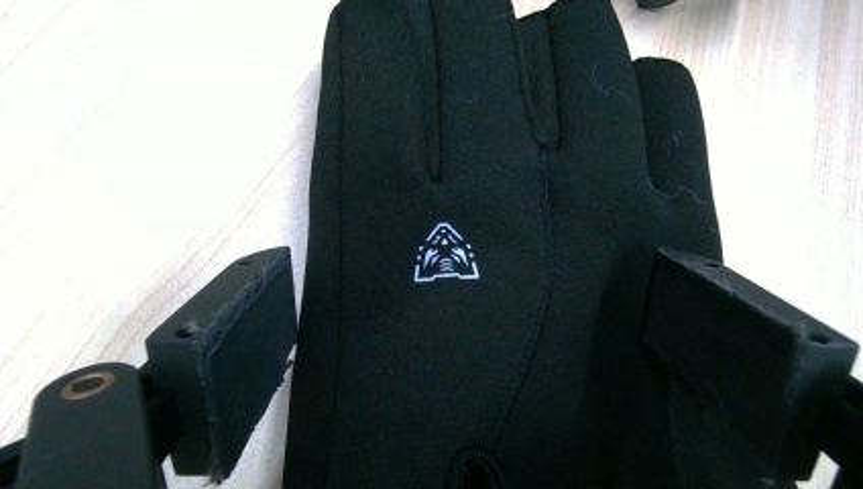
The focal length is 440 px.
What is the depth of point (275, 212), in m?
0.12
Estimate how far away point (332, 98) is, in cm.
12.0
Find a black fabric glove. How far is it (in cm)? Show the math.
Position in the image: (511, 176)
Endpoints: (310, 244), (719, 244)
Apparent size = 719 - 310 = 409 px
Physical size ≈ 9.9 cm
Depth = focal length × physical size / apparent size = 440 × 9.9 / 409 = 10.7 cm
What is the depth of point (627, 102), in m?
0.13
